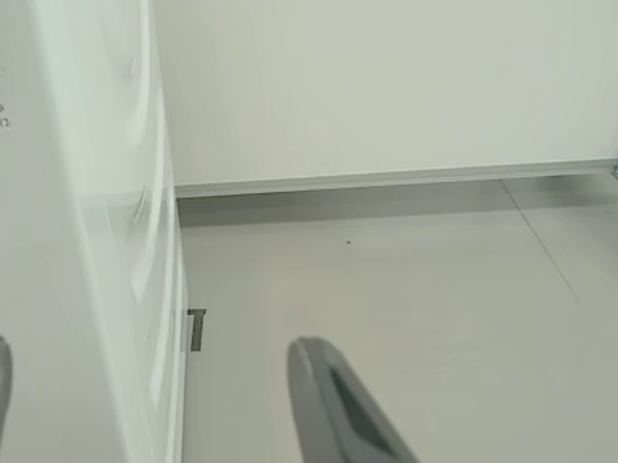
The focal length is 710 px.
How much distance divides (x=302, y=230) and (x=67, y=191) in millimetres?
734

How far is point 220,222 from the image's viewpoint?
41.00 inches

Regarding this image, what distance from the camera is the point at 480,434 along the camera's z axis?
2.287ft

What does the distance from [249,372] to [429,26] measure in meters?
0.431

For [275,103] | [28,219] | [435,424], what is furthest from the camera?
[275,103]

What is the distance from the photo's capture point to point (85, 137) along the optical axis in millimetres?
301

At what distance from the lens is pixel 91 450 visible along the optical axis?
367 millimetres

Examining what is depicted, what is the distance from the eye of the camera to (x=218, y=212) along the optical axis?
106.4cm

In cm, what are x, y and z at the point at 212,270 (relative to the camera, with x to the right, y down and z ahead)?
(-12.2, 4.6, 93.1)

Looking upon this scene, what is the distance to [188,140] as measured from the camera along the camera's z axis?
36.31 inches

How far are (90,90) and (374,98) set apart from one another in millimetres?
635

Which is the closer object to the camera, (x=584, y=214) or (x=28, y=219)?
(x=28, y=219)

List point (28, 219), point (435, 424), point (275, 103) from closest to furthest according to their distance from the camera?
point (28, 219), point (435, 424), point (275, 103)

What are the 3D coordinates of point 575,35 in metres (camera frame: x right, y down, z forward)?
(0.279, -0.209, 0.917)

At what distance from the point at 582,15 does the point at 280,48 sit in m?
0.321

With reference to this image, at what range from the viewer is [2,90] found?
0.265 m

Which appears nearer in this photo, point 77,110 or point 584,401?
point 77,110

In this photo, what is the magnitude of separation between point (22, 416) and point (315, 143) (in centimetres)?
65.1

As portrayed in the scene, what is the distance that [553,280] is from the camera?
3.023 ft

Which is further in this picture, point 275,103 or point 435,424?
point 275,103

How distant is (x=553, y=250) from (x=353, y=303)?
268mm

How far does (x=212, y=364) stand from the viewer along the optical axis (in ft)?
2.530

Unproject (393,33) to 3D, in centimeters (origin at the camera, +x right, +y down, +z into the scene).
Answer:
(8.5, -21.7, 88.8)
